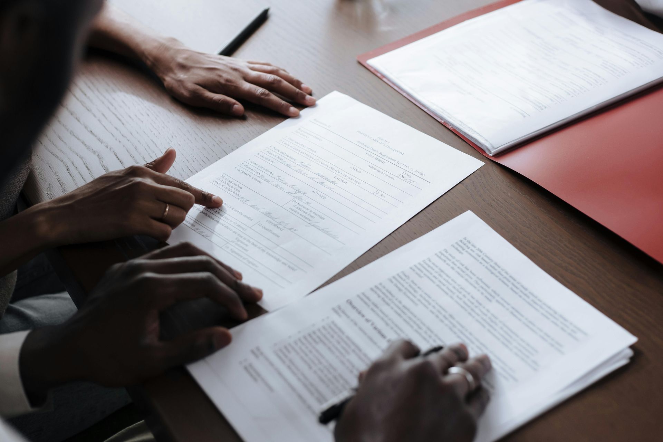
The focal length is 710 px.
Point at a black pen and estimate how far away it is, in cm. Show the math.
Location: (341, 403)
Edge pixels: (317, 421), (441, 345)
Size in the image = √((441 - 317)² + (421 - 345)²) = 145 px
Actual size ≈ 10.4 cm
Depth = focal length × actual size / size in the image = 710 × 10.4 / 145 = 50.9 cm
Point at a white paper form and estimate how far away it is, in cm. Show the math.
Location: (318, 195)
Edge pixels: (170, 240), (445, 145)
Size in the image = √((445 - 170)² + (240 - 145)²) = 291 px
Actual size ≈ 28.4 cm
Depth = focal length × actual size / size in the image = 710 × 28.4 / 291 = 69.3 cm
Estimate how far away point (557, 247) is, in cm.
62.5
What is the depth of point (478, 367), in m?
0.521
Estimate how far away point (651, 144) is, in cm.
70.6
